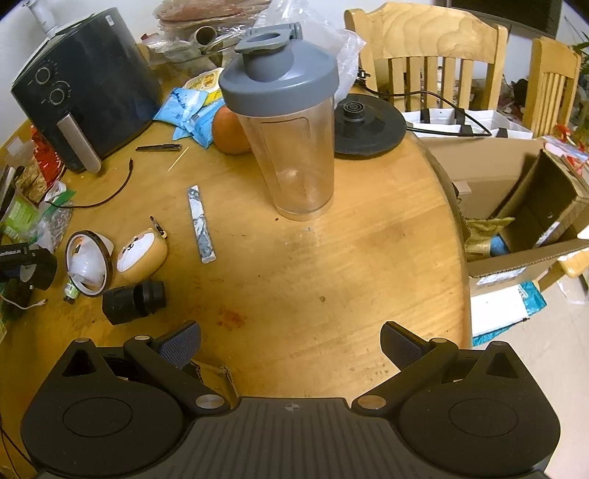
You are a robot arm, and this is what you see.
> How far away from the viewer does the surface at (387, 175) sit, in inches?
Around 12.7 inches
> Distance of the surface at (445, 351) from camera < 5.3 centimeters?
No
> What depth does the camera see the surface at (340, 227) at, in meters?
Around 0.299 meters
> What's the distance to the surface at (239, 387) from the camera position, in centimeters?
Around 24.0 centimeters
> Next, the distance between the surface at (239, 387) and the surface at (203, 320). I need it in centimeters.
Around 8.0 centimeters
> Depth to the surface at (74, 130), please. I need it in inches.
Around 12.7 inches
